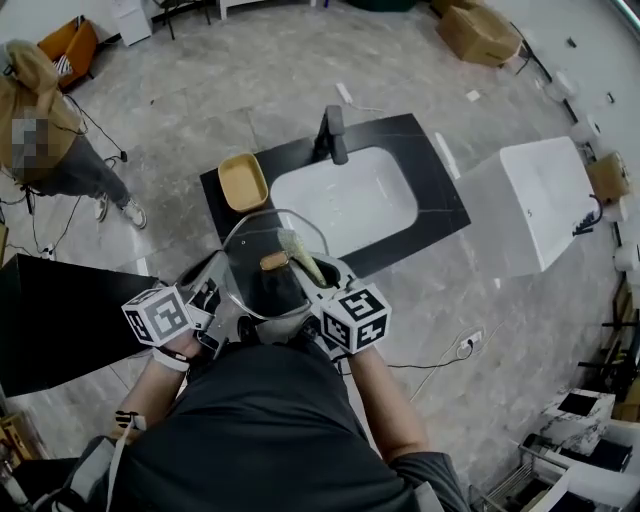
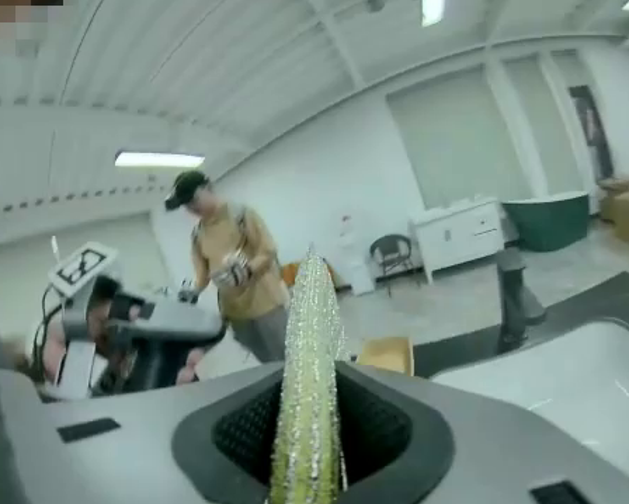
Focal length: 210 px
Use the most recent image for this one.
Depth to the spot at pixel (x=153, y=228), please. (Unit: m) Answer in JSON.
{"estimate_m": 3.41}
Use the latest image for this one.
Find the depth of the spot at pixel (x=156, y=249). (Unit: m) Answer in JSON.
{"estimate_m": 3.47}
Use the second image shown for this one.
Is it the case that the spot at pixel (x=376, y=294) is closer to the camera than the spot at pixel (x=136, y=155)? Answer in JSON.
{"estimate": false}
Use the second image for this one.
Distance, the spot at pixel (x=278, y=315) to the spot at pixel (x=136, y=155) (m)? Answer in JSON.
{"estimate_m": 2.18}
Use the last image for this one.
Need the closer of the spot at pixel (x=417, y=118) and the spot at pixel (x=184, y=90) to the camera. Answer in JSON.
{"estimate": "spot at pixel (x=184, y=90)"}
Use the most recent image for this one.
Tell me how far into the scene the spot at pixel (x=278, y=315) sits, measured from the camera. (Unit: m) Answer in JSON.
{"estimate_m": 1.16}
